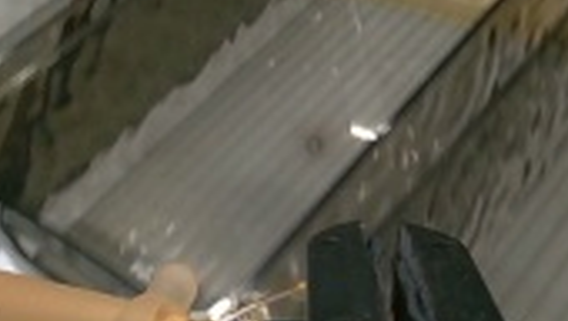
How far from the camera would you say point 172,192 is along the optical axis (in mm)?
348

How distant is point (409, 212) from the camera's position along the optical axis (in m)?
0.220

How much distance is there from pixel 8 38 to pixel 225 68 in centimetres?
16.9

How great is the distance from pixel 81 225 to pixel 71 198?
15mm

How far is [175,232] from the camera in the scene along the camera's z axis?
33.0 centimetres

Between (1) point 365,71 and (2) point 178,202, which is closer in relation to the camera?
(2) point 178,202

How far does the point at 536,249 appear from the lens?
0.918ft

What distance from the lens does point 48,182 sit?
34.1 centimetres

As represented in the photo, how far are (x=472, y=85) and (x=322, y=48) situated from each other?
14.4 centimetres

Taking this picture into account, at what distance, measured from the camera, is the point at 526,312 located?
0.261 metres

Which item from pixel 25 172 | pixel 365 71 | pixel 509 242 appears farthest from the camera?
pixel 365 71

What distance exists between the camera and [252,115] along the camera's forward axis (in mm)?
376

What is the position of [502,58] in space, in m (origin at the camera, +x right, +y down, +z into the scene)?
(0.086, -0.039, 0.286)

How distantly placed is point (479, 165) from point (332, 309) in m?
0.178

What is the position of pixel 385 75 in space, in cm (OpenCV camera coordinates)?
(5.2, -4.3, 37.5)

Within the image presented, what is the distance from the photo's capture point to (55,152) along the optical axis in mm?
338

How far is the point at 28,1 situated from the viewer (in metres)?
0.491

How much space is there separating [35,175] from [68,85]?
0.045 meters

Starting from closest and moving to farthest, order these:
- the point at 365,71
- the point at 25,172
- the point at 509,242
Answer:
the point at 509,242 < the point at 25,172 < the point at 365,71

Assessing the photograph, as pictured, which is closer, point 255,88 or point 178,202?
point 178,202

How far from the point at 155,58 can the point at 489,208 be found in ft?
0.583

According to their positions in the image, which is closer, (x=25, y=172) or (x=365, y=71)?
(x=25, y=172)

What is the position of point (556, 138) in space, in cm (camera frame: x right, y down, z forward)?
(11.3, -0.9, 29.9)
